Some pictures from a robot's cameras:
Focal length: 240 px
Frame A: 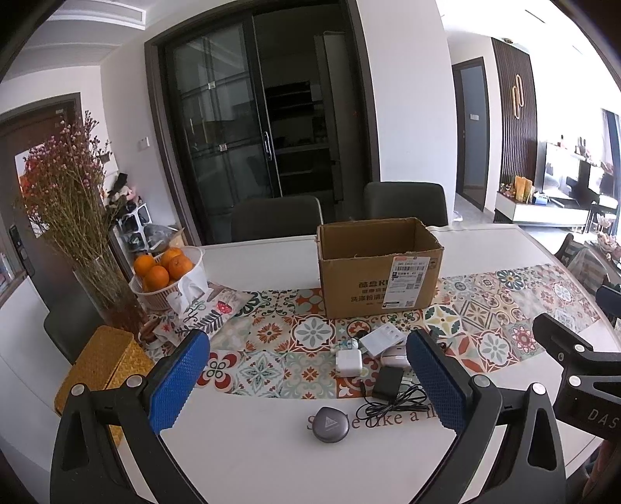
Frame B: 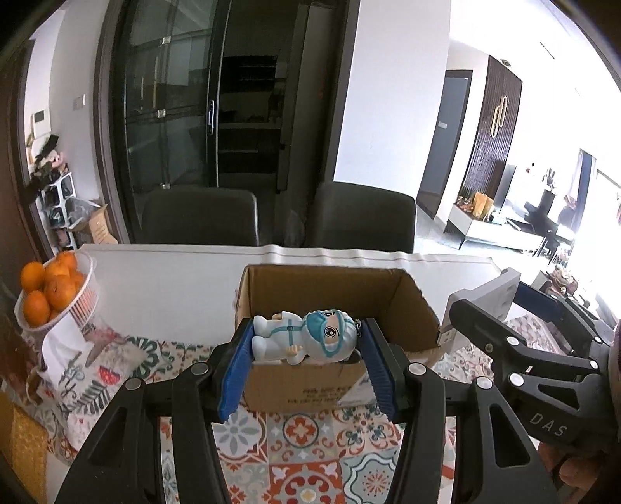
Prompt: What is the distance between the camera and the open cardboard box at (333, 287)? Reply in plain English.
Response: Relative to the camera, the open cardboard box at (333, 287) sits at a depth of 34.3 centimetres.

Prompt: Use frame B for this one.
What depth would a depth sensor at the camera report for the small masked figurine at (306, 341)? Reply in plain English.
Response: The scene depth at the small masked figurine at (306, 341) is 10.4 centimetres.

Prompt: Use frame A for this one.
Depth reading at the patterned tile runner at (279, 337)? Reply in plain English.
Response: The patterned tile runner at (279, 337) appears at a camera distance of 47.2 centimetres.

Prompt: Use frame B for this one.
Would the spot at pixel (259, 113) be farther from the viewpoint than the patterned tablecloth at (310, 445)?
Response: yes

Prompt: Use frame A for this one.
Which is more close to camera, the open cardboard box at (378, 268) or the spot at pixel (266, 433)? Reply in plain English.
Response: When the open cardboard box at (378, 268) and the spot at pixel (266, 433) are compared by distance to the camera, the closer is the spot at pixel (266, 433).

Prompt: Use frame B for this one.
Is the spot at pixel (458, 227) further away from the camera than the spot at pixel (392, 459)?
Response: yes

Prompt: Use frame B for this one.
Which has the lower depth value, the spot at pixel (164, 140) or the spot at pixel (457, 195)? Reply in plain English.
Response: Between the spot at pixel (164, 140) and the spot at pixel (457, 195), the one more in the foreground is the spot at pixel (164, 140).

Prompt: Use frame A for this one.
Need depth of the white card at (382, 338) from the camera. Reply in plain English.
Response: From the lens, the white card at (382, 338) is about 41.3 centimetres away.

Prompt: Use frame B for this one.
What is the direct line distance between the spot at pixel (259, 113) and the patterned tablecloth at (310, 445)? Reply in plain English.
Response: The distance separating the spot at pixel (259, 113) and the patterned tablecloth at (310, 445) is roughly 336.1 centimetres.

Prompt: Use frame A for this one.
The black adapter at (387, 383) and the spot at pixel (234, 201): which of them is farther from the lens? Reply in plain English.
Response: Between the black adapter at (387, 383) and the spot at pixel (234, 201), the object deeper in the scene is the spot at pixel (234, 201).

